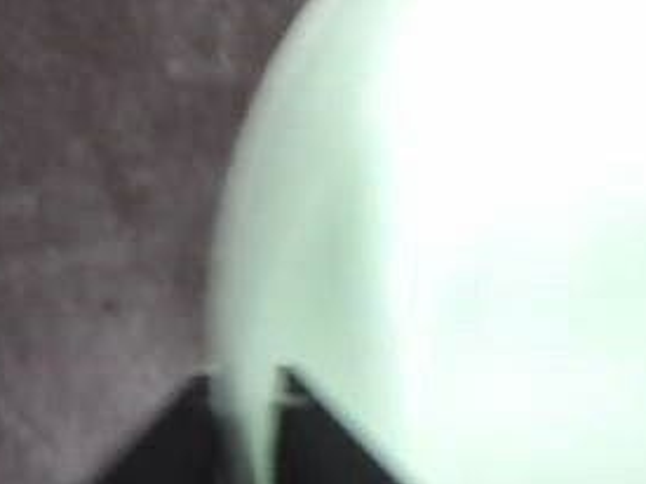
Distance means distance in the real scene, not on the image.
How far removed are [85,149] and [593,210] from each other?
8.4 cm

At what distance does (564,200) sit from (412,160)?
27mm

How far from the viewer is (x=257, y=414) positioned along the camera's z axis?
126mm

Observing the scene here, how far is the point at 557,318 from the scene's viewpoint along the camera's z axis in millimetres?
177

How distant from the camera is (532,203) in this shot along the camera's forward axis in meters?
0.17

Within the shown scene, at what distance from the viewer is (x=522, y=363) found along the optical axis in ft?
0.58

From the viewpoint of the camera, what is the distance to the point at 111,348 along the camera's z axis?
177mm

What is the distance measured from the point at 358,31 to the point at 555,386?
6.6 cm

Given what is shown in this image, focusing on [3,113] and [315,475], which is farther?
[3,113]

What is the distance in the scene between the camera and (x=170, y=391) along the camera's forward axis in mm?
179

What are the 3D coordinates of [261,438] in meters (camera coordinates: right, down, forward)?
(-0.007, 0.022, 0.121)

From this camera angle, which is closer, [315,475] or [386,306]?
[315,475]

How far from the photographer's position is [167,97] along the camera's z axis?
0.18 meters

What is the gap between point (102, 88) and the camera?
7.02 inches

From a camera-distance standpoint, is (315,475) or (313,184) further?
(313,184)

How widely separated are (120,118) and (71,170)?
12 mm

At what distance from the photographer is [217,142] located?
7.18 inches

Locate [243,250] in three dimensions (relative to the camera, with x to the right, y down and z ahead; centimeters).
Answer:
(-1.3, 0.1, 17.4)

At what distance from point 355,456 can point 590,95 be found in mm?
89

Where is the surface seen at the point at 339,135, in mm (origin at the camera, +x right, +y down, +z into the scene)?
(3, -16, 163)

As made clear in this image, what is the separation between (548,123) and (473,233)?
0.070 ft
